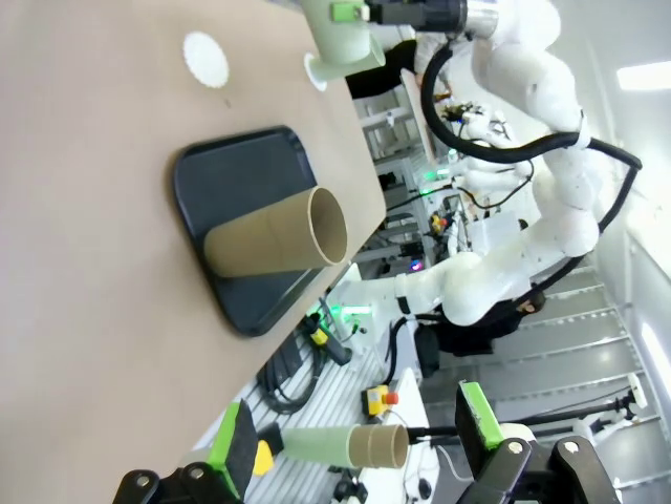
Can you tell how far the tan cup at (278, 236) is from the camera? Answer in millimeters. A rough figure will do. about 369 mm
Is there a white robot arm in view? Yes, there is.
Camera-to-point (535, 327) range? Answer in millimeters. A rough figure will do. about 3825 mm
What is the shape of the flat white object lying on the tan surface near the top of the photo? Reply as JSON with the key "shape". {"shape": "round"}
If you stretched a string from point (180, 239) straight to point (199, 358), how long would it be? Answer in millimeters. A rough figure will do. about 135 mm
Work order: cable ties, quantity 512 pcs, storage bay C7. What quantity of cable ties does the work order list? The work order lists 512 pcs of cable ties.
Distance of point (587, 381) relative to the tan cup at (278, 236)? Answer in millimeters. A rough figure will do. about 3814 mm
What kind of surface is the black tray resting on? The black tray is resting on a smooth, tan tabletop.
